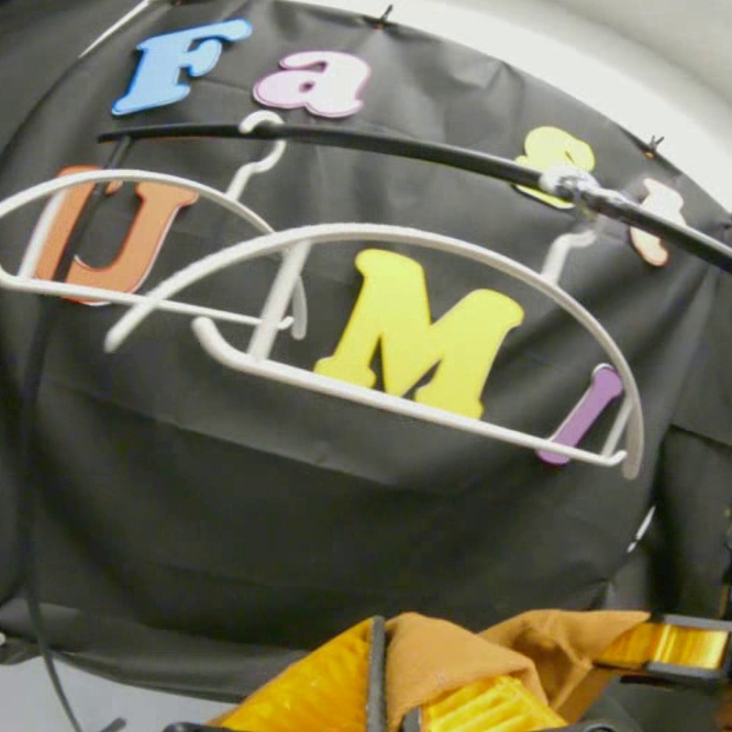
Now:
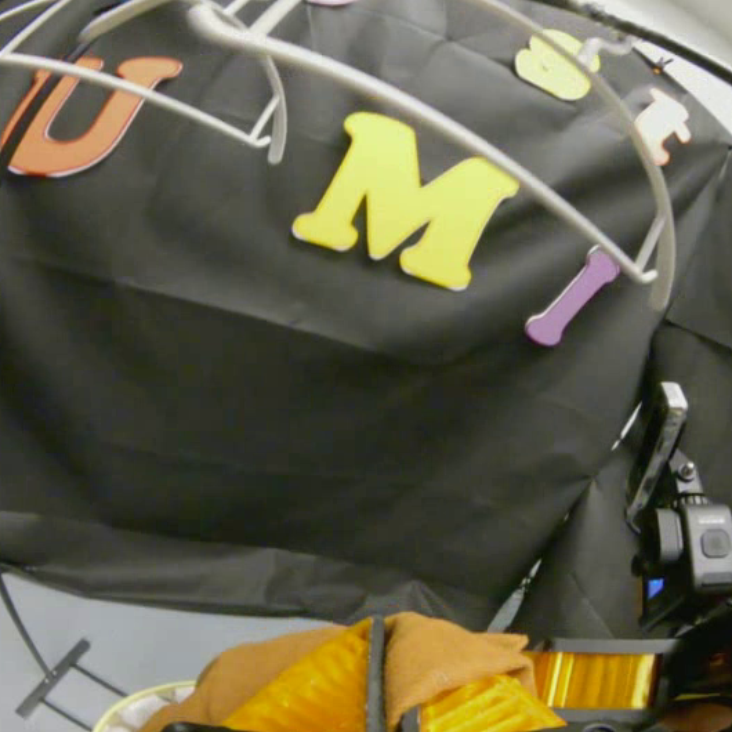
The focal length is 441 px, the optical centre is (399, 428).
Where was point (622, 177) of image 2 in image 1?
[621, 287]
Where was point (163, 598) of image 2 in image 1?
[196, 693]
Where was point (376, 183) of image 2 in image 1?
[389, 323]
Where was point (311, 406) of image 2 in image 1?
[338, 531]
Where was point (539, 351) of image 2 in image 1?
[552, 470]
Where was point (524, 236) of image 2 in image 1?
[530, 363]
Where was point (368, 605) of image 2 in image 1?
hidden
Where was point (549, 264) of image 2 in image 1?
[555, 388]
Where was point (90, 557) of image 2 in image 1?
[126, 652]
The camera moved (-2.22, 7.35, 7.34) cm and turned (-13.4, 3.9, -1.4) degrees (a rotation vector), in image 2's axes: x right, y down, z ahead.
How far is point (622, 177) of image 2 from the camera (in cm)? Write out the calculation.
Same point in image 1: (621, 287)
Lens distortion: too large to triangulate
Depth by eye ~ 70.6 cm
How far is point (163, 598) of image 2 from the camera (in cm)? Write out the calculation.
Same point in image 1: (196, 693)
Lens distortion: too large to triangulate
Depth by eye ~ 99.0 cm
